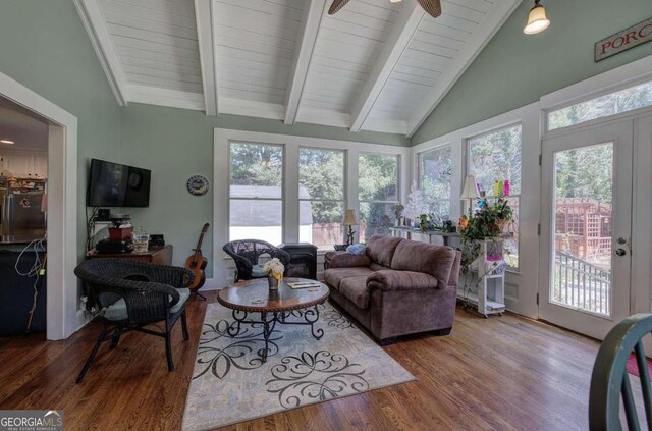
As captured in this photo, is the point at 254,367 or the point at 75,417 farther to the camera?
the point at 254,367

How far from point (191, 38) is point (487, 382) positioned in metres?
4.80

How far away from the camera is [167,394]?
2.00m

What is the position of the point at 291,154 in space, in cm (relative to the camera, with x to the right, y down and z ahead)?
(-58, -103, 491)

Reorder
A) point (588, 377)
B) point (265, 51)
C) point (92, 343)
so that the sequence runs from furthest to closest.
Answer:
point (265, 51), point (92, 343), point (588, 377)

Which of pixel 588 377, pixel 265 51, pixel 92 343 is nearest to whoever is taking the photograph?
pixel 588 377

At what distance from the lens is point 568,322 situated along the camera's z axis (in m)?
3.11

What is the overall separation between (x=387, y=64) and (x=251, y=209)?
2986 millimetres

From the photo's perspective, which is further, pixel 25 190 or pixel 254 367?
pixel 25 190

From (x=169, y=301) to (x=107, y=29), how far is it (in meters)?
3.40

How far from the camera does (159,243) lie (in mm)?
4047

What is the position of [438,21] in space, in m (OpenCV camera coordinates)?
(1.49, -2.55, 3.84)

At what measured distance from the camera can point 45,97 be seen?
8.36ft

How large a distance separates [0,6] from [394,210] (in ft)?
16.8

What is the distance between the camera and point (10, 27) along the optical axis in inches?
85.8

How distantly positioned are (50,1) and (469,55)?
15.7 ft

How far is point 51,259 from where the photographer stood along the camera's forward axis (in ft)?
9.21

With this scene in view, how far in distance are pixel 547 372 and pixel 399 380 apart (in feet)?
3.95

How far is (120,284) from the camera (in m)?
2.17

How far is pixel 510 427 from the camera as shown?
67.8 inches

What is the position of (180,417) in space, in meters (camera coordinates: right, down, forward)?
(-0.89, 1.24, 1.79)

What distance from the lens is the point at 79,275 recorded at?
86.3 inches
